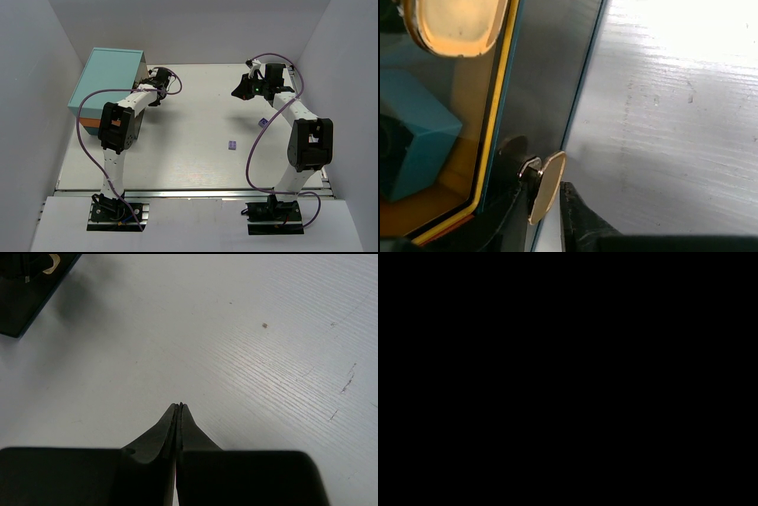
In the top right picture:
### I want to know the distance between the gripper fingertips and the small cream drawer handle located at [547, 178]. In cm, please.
0.6 centimeters

